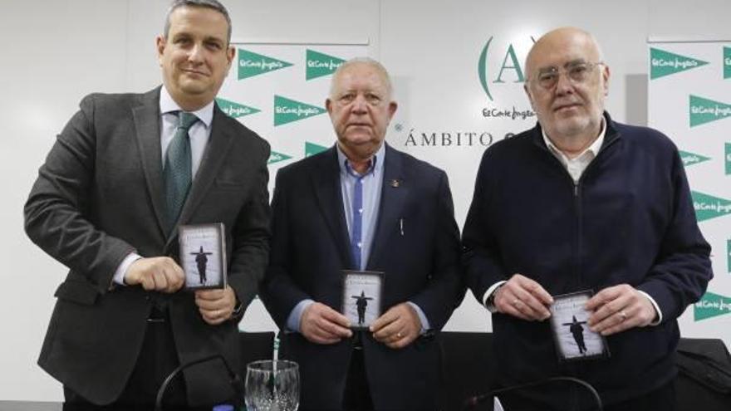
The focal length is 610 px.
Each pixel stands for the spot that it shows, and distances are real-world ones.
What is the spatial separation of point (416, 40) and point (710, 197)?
76.1 inches

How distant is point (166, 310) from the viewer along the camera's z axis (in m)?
1.80

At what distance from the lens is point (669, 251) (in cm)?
191

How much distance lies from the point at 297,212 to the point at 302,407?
2.25ft

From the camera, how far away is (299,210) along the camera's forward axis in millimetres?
2260

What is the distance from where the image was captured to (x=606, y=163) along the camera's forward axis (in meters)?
1.89

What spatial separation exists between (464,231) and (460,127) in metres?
1.72

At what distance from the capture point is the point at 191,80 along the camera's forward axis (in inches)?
73.6

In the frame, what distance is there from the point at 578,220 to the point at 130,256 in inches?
51.0

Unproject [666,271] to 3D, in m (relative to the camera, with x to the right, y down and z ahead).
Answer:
(0.89, 0.20, 1.82)

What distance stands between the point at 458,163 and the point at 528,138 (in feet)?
5.68

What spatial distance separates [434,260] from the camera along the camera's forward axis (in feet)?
7.61

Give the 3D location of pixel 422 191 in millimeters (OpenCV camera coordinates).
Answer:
(212, -53, 2291)

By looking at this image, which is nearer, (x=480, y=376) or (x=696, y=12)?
(x=480, y=376)

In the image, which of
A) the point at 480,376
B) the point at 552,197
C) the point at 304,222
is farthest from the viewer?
the point at 480,376

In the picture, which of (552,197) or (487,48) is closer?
(552,197)

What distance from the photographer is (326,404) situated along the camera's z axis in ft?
6.86

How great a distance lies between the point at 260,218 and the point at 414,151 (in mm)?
1886

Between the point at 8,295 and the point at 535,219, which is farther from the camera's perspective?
the point at 8,295

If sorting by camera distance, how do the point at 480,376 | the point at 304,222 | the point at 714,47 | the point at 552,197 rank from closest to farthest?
the point at 552,197, the point at 304,222, the point at 480,376, the point at 714,47

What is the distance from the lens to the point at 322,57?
3.71m

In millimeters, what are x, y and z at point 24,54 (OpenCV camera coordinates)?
(-2185, -969, 3938)

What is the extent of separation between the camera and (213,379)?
1773 mm
